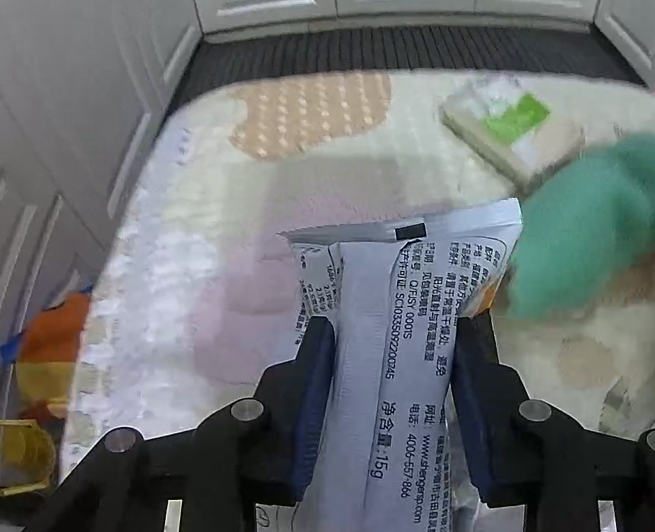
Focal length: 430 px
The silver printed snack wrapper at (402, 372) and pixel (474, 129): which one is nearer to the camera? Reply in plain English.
The silver printed snack wrapper at (402, 372) is in front.
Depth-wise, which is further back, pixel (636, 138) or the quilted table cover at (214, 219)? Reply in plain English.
The quilted table cover at (214, 219) sits farther back.
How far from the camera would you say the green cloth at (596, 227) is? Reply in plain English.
It's roughly 0.149m from the lens.
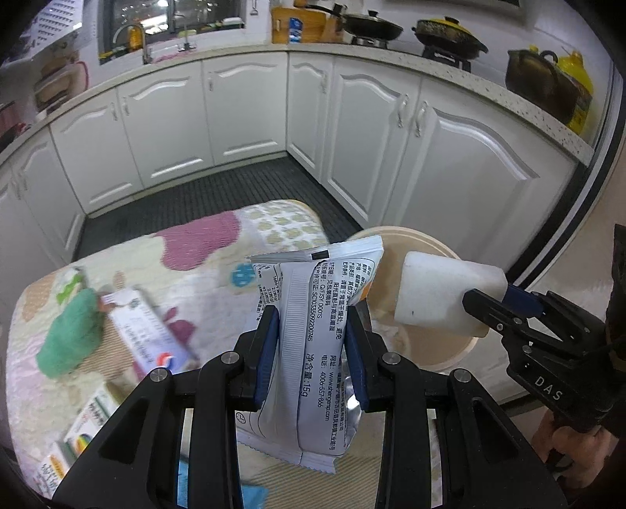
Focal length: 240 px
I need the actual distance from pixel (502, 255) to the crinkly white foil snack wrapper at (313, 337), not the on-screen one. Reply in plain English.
0.587m
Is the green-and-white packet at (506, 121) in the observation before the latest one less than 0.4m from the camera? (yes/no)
Yes
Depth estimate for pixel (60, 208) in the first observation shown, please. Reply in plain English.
It's 0.607m away.
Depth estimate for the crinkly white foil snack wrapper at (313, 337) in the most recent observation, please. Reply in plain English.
Around 0.106m.
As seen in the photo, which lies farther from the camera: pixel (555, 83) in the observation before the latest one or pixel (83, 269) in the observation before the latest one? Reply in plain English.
Pixel (83, 269) in the observation before the latest one is deeper.
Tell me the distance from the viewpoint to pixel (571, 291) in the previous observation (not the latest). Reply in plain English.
About 0.153m from the camera.
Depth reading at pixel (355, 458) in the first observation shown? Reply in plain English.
About 0.106m from the camera.
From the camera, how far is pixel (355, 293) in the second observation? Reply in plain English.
About 0.116m from the camera.
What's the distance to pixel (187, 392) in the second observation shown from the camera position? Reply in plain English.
It's 0.065m away.
